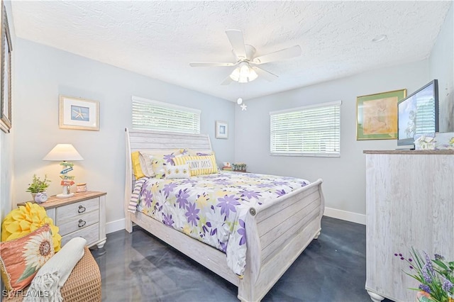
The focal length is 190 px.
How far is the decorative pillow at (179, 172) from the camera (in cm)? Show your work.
Opposite edges: (164, 172), (189, 171)
True size ~ 38.6 cm
Size in the image = sqrt((189 - 164)**2 + (172 - 171)**2) = 25 px
Distance = focal length * true size / size in the image = 190 * 38.6 / 25 = 293.4 cm
